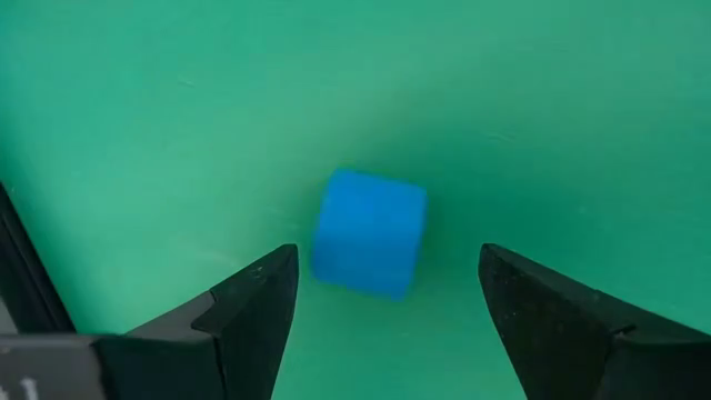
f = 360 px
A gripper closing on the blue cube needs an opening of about 0.031 m.
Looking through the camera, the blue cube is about 0.107 m away.
